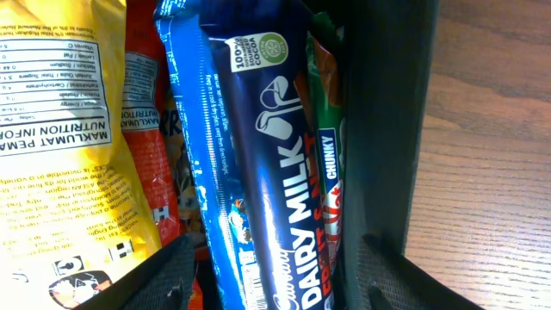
If I add a logo on one half, which half keeps it off the yellow packet at (79, 235), right or left? -> Right.
A gripper sweeps horizontally across the image from the right edge to the left edge. Which does it pass first, the yellow packet at (79, 235) or the blue packet at (194, 77)? -> The blue packet.
